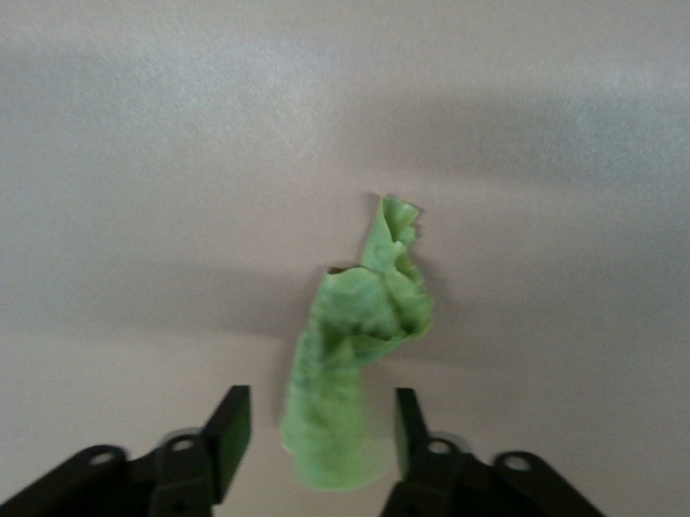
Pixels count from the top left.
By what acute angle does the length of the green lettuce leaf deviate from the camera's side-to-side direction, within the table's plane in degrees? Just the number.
77
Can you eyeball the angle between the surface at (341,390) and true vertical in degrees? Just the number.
70
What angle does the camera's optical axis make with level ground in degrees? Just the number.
70
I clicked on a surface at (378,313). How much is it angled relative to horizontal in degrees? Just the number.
3
